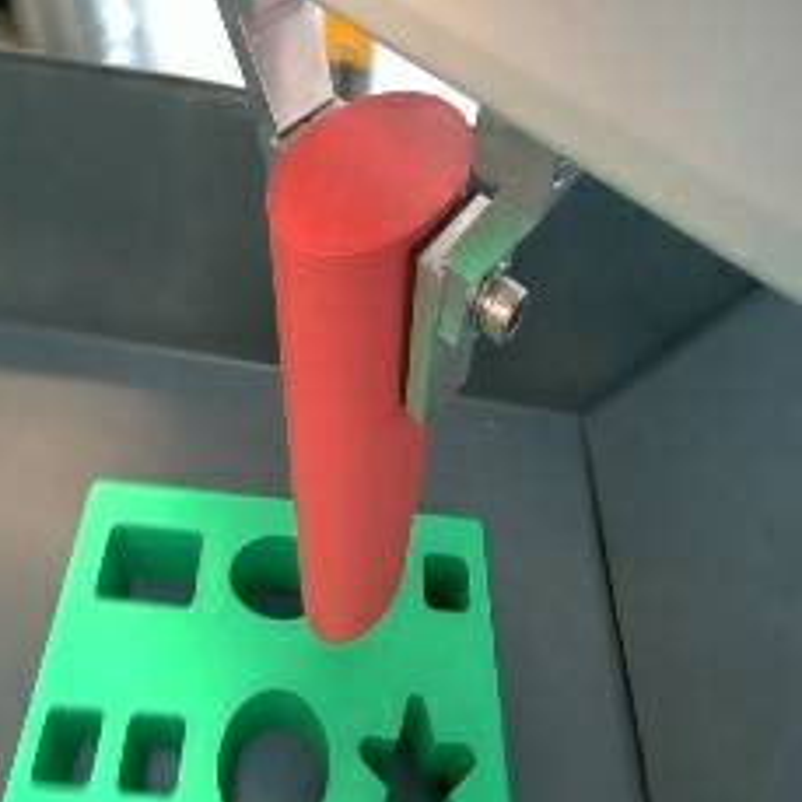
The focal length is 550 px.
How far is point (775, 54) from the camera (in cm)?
5.8
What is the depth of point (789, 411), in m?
0.32
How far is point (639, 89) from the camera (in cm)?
6.6
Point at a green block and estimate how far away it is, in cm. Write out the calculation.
Position in the image: (173, 649)
Endpoints: (36, 688), (495, 688)
Apparent size = 495 - 36 = 459 px
True size ≈ 22.4 cm
Distance = focal length * true size / apparent size = 550 * 22.4 / 459 = 26.8 cm
